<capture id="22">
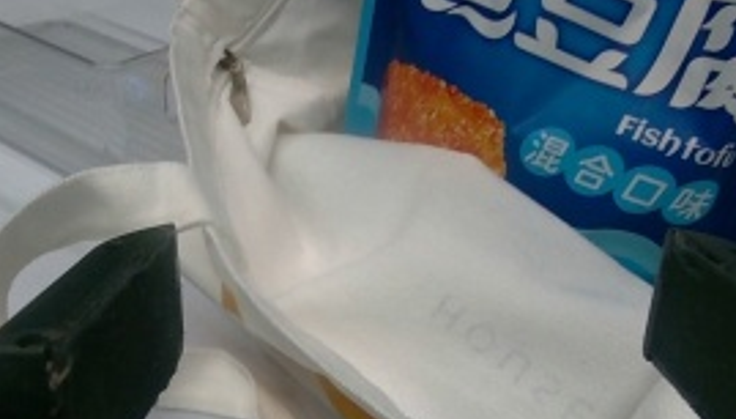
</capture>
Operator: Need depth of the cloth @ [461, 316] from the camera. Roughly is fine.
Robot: ~172 mm
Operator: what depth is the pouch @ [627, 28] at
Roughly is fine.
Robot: ~179 mm
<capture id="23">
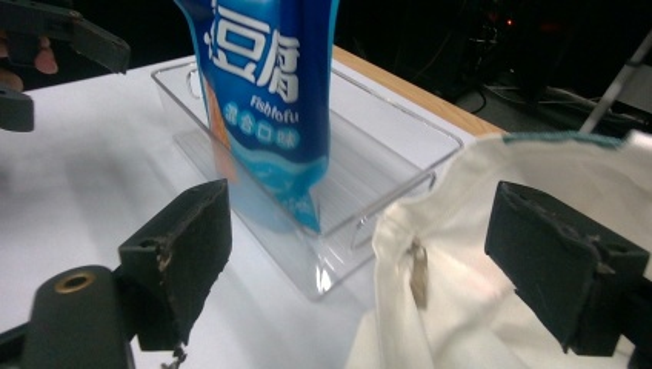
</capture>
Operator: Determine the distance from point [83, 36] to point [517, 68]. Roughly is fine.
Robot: ~2121 mm
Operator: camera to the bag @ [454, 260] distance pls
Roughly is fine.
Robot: ~179 mm
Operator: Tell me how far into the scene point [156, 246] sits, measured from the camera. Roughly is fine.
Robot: ~63 mm
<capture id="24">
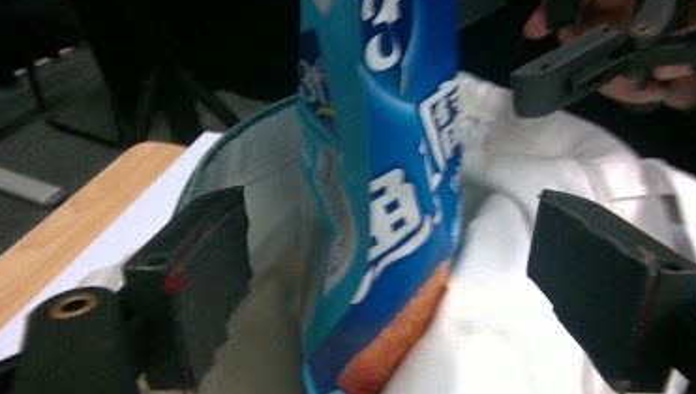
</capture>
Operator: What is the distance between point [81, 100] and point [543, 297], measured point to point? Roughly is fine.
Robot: ~1990 mm
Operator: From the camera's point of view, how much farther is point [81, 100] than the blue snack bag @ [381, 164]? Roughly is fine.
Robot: ~1582 mm
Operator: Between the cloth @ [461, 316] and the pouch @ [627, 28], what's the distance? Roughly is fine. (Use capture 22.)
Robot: ~98 mm
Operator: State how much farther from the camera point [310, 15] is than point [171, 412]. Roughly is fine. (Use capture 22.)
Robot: ~76 mm
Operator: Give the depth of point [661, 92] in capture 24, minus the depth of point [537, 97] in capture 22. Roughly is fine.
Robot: 37 mm
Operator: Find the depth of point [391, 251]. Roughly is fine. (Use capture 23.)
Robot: ~163 mm
